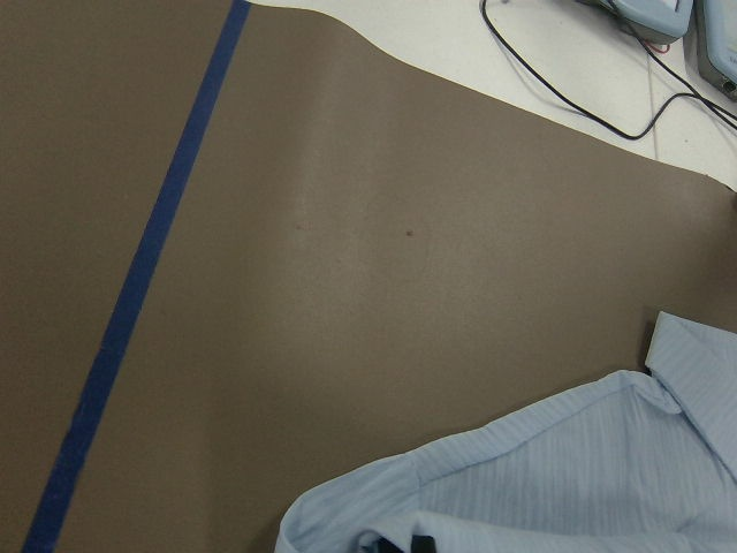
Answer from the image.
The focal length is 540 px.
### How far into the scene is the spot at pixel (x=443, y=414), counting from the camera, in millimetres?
About 256 millimetres

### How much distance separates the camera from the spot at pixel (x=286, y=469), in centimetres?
About 22.4 centimetres

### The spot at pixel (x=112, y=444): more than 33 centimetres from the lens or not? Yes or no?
No

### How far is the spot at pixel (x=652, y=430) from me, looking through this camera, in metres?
About 0.291 metres

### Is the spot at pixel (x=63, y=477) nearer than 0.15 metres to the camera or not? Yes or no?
No

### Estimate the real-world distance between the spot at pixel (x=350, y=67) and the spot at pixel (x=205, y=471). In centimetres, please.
About 23.1 centimetres

